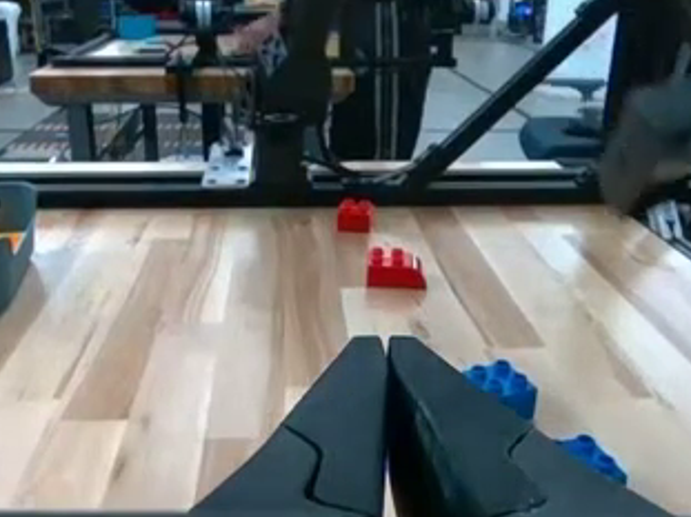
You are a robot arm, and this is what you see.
**I want the one farther from the camera, the spot at pixel x=14, y=14 or the spot at pixel x=307, y=58.**
The spot at pixel x=14, y=14

**Is the separation between the spot at pixel x=41, y=455 and the camera under 150 mm?**
Nope

**What's the z-distance of the spot at pixel x=87, y=5 from the camera?**
3176 mm

**Range to the spot at pixel x=432, y=475?**
77 mm

**Tell me the distance between the camera and the spot at pixel x=116, y=336.**
496 mm

**depth from camera for the spot at pixel x=403, y=373**
91 mm

